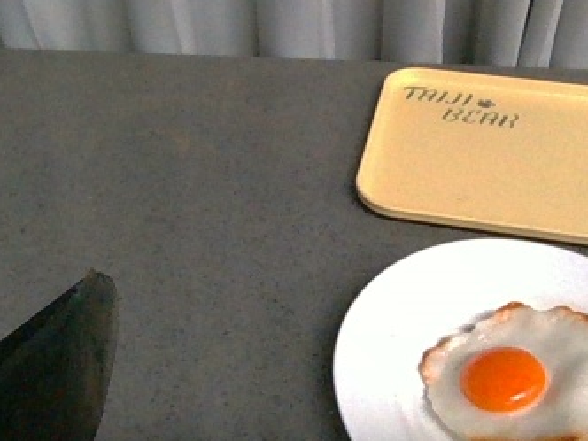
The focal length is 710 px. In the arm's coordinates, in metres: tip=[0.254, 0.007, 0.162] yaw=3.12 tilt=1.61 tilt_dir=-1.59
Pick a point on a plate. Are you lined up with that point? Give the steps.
Plate: pixel (386, 388)
Going straight down, the gripper lands: below the picture
Gap right in the picture ≈ 0.027 m
Gap up in the picture ≈ 0.185 m
Picture right, in the arm's axes = (cos(yaw), sin(yaw)) = (cos(3.12), sin(3.12)) = (-1.000, 0.022)
Picture up, in the arm's axes = (-sin(yaw), cos(yaw)) = (-0.022, -1.000)
Move = gap right · picture right + gap up · picture up = 0.027 · (-1.000, 0.022) + 0.185 · (-0.022, -1.000) = (-0.031, -0.184) m
Target = tip + move = (0.254, 0.007) + (-0.031, -0.184) = (0.223, -0.177) m
Distance to move = √((-0.031)² + (-0.184)²) = 0.187 m
Lined up (within 0.02 m)? 0.187 ≥ 0.02, so no
